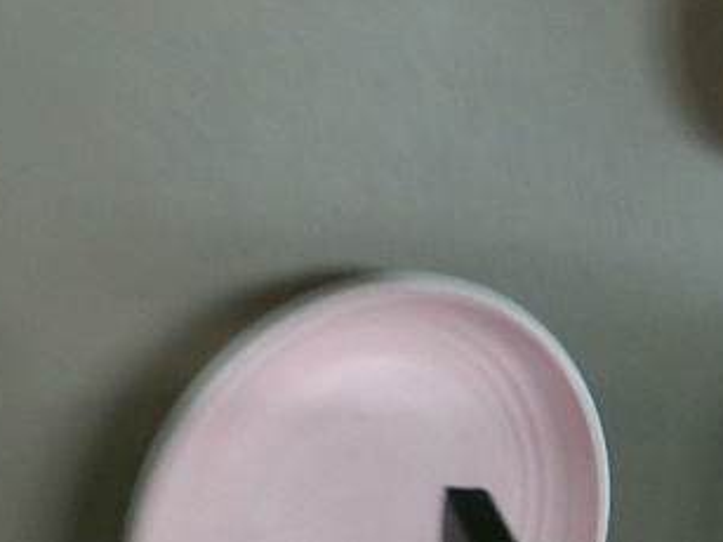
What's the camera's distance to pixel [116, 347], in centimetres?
31.4 cm
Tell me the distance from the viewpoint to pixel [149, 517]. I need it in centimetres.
30.9 cm
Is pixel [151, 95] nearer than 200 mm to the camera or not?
no
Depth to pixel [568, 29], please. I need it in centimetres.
37.5 cm
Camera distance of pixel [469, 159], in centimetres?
36.4 cm
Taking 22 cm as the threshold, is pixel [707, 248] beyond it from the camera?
yes
